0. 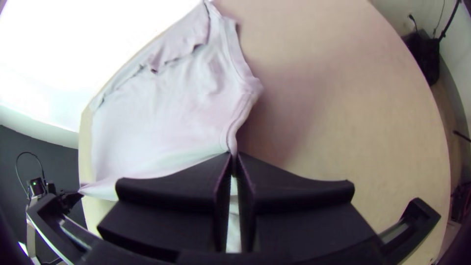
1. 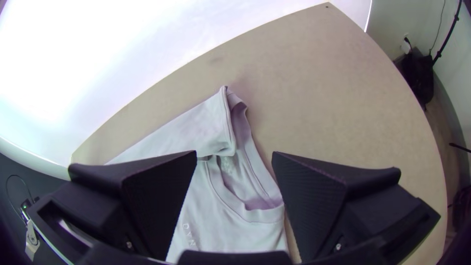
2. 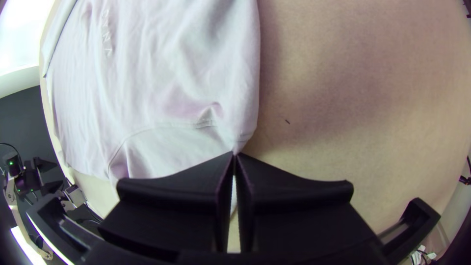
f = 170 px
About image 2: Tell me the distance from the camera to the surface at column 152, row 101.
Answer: 12.9 cm
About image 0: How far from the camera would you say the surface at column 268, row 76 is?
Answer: 24.5 cm
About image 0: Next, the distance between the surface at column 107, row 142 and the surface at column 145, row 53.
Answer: 29.2 cm
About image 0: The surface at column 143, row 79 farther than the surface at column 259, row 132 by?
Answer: 15.4 cm
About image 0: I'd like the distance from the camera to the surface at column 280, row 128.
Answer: 21.7 cm
